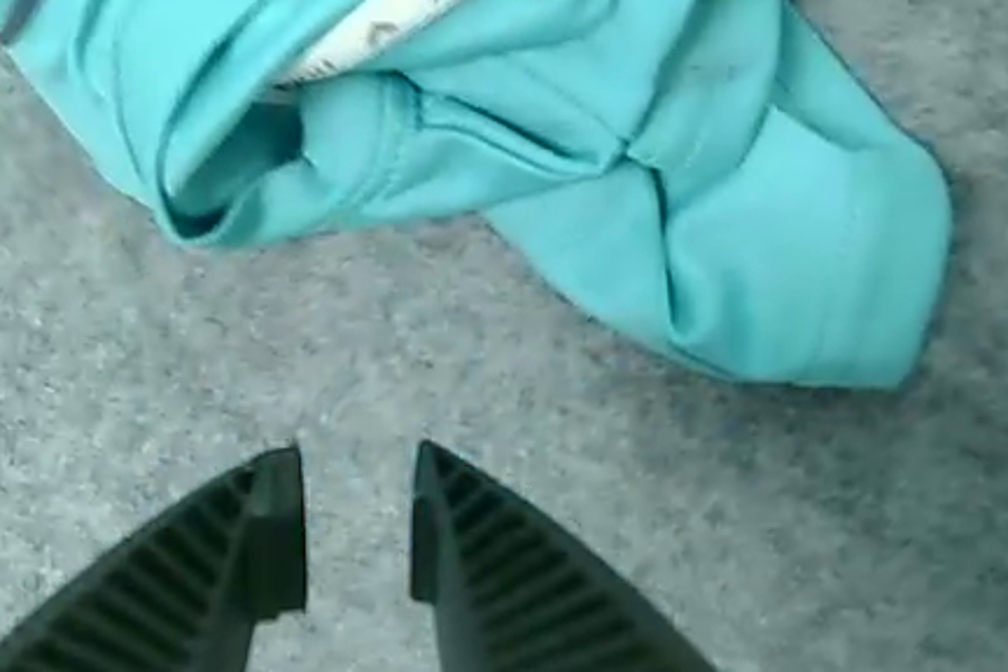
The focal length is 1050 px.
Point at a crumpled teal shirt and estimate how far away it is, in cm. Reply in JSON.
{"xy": [507, 40], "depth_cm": 18.1}
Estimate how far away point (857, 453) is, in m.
0.203
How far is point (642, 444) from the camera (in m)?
0.213
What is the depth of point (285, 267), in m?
0.231
